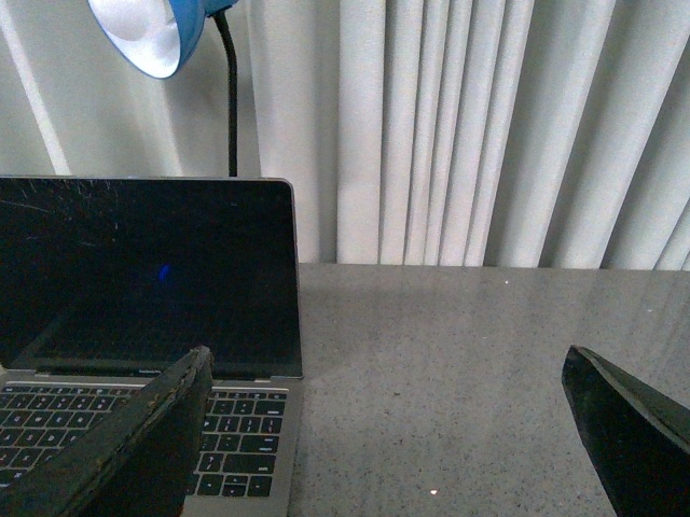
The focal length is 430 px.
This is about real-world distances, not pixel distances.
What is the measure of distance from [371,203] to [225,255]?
0.273 m

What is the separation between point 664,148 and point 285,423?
56.5 centimetres

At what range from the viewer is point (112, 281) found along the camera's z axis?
0.370 metres

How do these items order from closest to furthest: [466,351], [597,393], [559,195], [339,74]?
[597,393], [466,351], [339,74], [559,195]

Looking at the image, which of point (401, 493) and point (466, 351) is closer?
point (401, 493)

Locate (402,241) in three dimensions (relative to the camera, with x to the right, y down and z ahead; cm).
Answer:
(8.1, -3.1, 61.3)

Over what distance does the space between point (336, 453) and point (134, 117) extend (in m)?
0.501

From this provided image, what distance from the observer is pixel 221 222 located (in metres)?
0.335

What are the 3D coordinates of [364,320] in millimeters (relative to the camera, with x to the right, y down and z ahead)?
(23, 69, 521)

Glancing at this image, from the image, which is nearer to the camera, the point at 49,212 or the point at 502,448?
the point at 49,212

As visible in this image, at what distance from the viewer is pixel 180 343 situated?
0.410 metres

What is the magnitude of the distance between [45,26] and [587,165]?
2.232 feet

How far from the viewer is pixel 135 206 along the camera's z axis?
1.080 ft

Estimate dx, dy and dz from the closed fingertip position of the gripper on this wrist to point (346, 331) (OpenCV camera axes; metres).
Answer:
(-0.007, 0.057, 0.403)

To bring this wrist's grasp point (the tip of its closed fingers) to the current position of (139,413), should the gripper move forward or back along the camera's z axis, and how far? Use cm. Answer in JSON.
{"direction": "back", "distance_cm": 2.8}

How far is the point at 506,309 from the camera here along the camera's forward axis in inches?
21.28

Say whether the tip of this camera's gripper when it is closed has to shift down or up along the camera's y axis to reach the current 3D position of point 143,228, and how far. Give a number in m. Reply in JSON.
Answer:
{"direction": "up", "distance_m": 0.050}

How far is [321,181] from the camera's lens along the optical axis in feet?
1.953

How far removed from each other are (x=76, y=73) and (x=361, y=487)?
0.559m

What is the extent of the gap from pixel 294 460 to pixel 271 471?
0.022 m

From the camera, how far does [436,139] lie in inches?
20.73

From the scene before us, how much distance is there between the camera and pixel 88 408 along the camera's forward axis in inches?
15.62

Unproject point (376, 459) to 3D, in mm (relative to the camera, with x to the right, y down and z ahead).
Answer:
(26, 164, 358)

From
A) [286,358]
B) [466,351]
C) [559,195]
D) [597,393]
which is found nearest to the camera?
[597,393]

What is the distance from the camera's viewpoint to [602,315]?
0.534m

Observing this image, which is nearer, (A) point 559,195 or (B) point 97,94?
(B) point 97,94

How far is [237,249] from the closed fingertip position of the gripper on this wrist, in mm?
268
